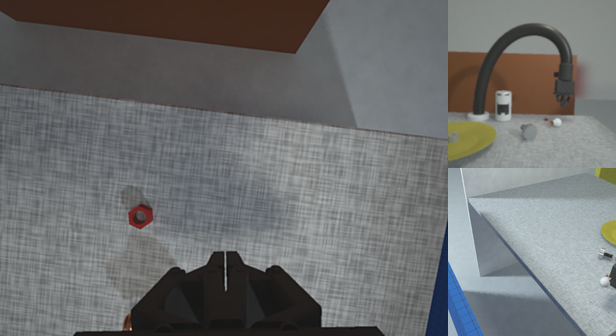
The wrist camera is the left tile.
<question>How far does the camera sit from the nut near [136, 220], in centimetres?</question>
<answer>about 19 centimetres</answer>
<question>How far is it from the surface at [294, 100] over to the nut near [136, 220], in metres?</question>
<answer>about 0.81 metres</answer>
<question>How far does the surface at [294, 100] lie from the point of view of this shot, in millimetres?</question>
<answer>about 865 millimetres</answer>
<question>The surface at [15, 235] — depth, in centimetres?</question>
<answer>about 19 centimetres</answer>
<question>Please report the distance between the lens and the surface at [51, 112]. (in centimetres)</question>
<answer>about 19 centimetres</answer>
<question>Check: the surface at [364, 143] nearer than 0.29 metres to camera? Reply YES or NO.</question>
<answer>YES</answer>
